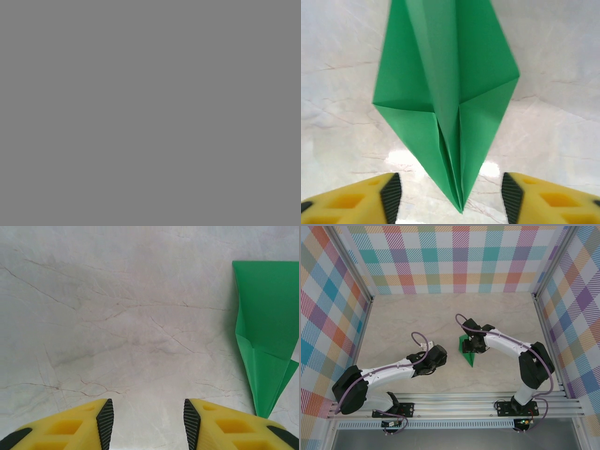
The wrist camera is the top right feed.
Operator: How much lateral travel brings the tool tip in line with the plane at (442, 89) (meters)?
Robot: 0.005 m left
